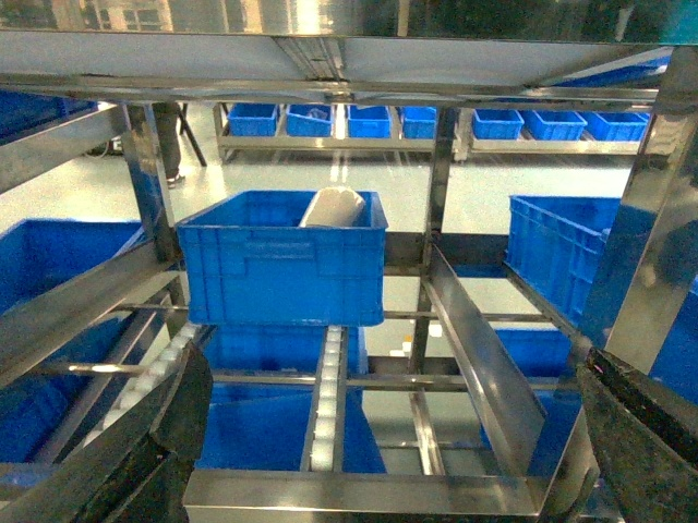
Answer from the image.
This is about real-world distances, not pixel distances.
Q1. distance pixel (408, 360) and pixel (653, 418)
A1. 121 cm

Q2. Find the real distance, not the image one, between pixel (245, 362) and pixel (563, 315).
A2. 85 cm

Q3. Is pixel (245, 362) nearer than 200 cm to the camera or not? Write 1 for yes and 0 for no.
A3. 1

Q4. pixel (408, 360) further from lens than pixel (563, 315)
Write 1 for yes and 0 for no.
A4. 1

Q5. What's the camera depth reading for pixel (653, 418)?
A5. 8 cm

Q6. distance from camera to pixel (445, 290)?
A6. 87 cm

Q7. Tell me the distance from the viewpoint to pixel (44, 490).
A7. 7 cm

